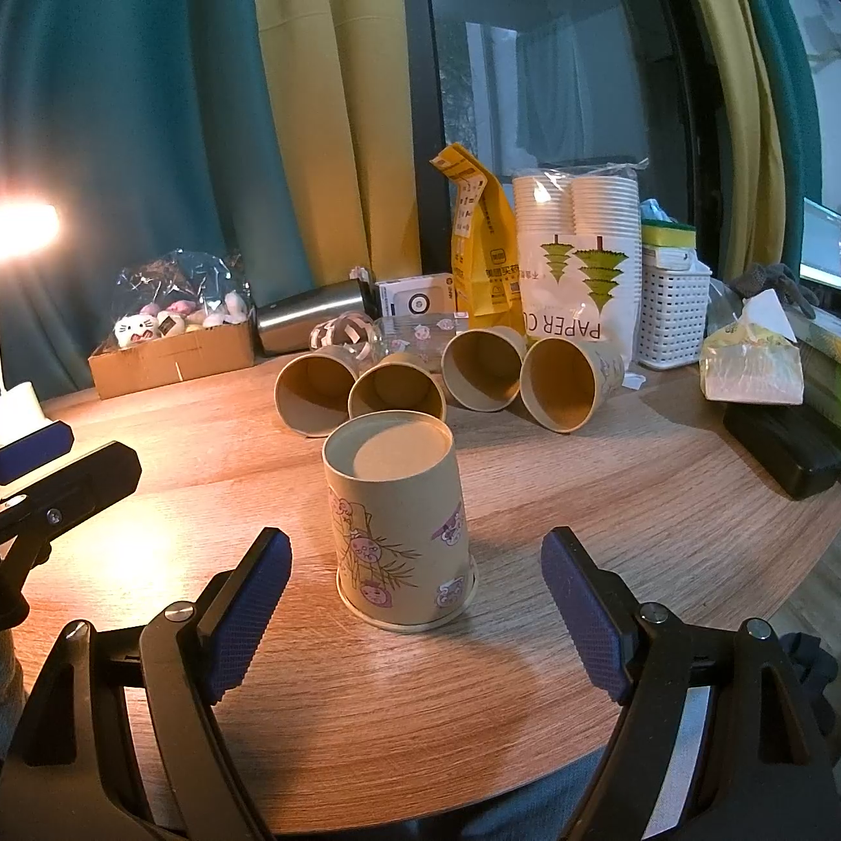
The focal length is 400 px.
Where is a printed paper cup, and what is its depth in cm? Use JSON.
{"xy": [398, 521], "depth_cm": 14.5}
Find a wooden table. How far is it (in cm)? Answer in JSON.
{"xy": [614, 492], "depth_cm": 23.9}
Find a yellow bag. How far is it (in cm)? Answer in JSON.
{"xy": [481, 253], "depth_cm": 46.0}
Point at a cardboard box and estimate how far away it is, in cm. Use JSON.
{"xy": [169, 356], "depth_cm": 46.5}
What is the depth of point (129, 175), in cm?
39.2
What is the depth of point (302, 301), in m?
0.519
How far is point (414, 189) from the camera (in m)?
0.513
